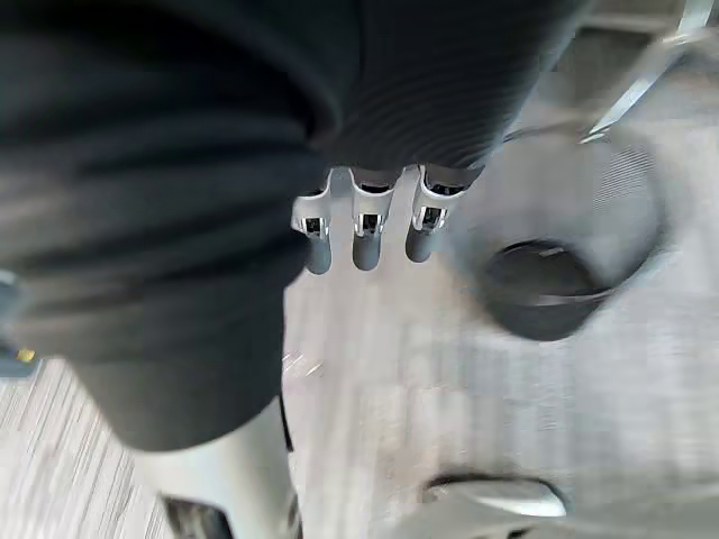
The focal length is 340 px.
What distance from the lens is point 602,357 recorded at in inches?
18.68

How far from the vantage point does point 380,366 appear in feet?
1.951

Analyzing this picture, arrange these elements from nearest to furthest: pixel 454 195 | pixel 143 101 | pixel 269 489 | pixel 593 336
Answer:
pixel 143 101
pixel 269 489
pixel 454 195
pixel 593 336

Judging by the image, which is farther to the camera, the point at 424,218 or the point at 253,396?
the point at 424,218

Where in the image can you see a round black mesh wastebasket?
[545, 295]

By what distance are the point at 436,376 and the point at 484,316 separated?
0.126 metres

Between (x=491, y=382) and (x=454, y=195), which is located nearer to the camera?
(x=454, y=195)

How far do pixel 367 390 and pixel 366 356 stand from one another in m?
0.058

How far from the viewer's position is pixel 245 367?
59mm

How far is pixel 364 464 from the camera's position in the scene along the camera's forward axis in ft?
1.826

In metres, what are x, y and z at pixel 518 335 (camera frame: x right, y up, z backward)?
(0.259, -0.083, -0.524)

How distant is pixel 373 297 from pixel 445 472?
30.6cm

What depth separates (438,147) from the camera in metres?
0.081

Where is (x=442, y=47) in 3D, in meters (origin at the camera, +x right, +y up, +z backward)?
(0.015, 0.039, -0.057)

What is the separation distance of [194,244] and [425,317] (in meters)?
0.564

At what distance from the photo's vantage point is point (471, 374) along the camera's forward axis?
53.4 cm

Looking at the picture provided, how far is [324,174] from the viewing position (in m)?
0.071

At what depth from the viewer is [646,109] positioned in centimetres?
52.5
